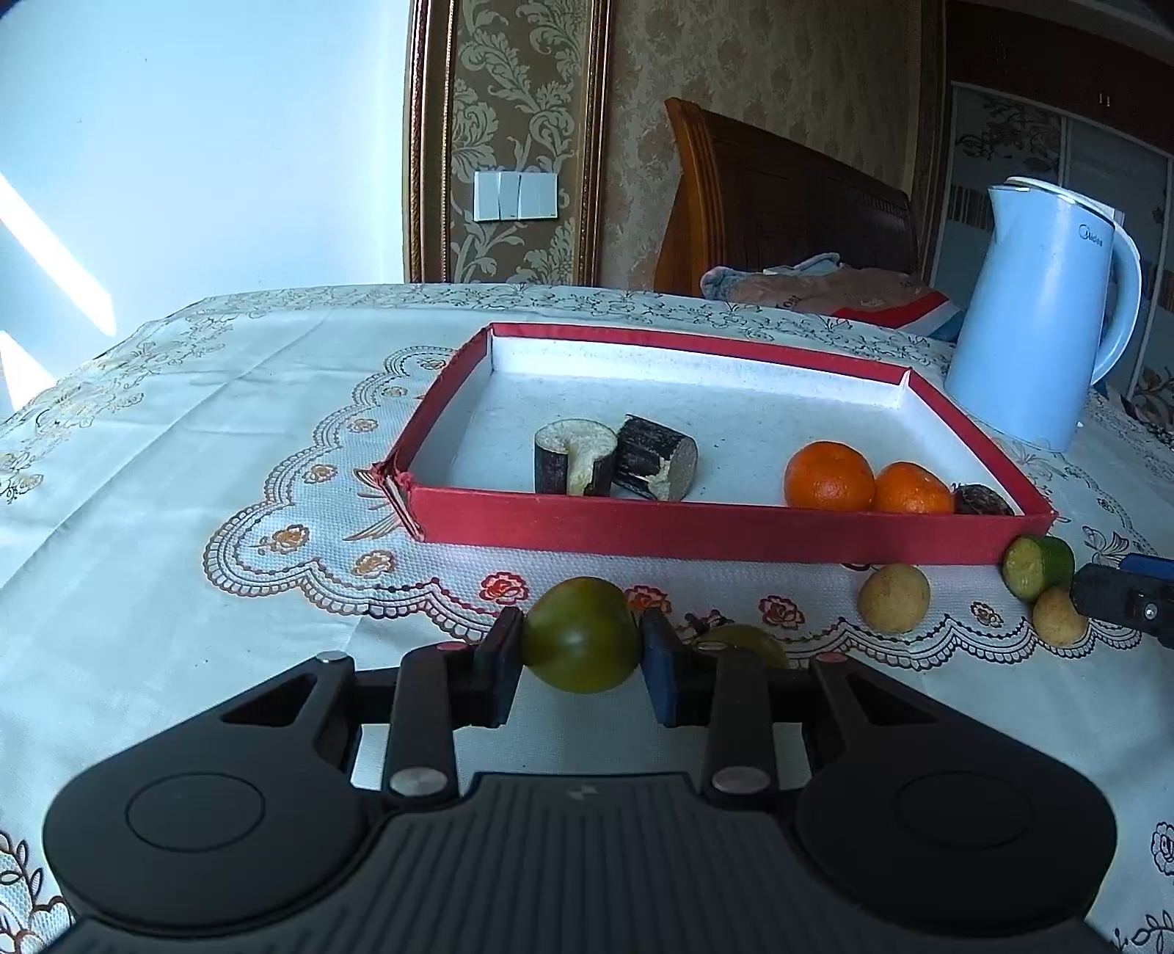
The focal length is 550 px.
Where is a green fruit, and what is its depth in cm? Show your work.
Position in the image: (582, 635)
Edge pixels: (575, 694), (589, 578)
Size in pixels = √((589 − 575)² + (694 − 578)²) = 117 px
Physical size ≈ 3.1 cm
Distance from the camera = focal length × physical size / size in pixels = 550 × 3.1 / 117 = 14.6 cm
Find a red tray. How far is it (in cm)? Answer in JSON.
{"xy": [720, 525], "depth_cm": 20.5}
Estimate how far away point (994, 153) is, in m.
2.233
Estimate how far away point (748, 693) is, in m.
0.081
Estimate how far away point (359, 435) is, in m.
0.291
